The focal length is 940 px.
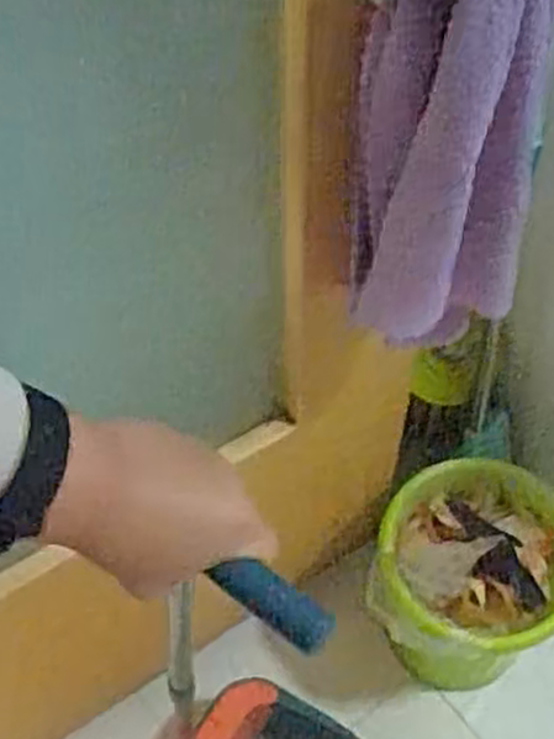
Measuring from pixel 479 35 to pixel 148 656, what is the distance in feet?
2.724

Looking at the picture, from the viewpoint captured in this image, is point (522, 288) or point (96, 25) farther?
point (522, 288)

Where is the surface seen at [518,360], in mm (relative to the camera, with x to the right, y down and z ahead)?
(292, -10, 1114)

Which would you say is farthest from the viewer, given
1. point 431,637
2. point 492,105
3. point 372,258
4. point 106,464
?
point 431,637

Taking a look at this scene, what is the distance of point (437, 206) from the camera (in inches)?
22.87

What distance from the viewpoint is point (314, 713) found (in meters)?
1.148

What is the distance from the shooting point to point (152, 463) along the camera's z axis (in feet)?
1.491

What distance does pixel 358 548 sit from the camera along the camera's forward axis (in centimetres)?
123.8

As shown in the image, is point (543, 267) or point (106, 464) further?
point (543, 267)

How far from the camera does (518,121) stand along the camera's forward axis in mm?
541

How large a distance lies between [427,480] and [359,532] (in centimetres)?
16.4

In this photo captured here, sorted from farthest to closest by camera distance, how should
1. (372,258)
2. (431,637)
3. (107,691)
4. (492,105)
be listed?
1. (107,691)
2. (431,637)
3. (372,258)
4. (492,105)

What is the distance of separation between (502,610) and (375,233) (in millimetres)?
569

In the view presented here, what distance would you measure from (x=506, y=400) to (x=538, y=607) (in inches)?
10.32

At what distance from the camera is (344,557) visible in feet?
4.077

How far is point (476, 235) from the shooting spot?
62.8cm

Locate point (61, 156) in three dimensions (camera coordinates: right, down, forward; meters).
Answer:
(-0.144, -0.143, 0.637)

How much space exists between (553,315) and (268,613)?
0.691 meters

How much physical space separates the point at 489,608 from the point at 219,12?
2.377 ft

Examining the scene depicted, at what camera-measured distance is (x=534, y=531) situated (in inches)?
41.57

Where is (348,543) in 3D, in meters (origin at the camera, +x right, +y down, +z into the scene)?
(0.095, 0.229, 1.230)

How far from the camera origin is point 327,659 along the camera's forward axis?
1.173 metres

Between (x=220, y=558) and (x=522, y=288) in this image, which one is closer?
(x=220, y=558)
